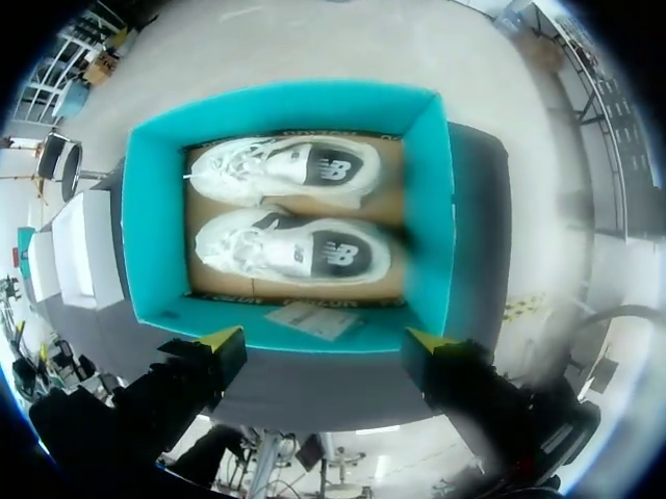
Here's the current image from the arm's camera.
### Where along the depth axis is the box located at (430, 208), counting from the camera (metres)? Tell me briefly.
0.238m, roughly.

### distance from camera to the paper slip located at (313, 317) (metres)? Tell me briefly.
Somewhere near 0.287m.

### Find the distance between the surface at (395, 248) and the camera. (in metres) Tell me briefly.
Around 0.339m.

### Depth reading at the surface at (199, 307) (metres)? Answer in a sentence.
It's about 0.297m away.

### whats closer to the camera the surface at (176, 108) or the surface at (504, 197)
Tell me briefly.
Should be the surface at (176, 108).

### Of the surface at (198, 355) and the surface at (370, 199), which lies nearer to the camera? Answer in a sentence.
That would be the surface at (198, 355).

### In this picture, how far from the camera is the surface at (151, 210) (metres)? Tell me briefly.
About 0.253m.

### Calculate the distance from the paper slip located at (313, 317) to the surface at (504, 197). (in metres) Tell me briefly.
roughly 0.427m

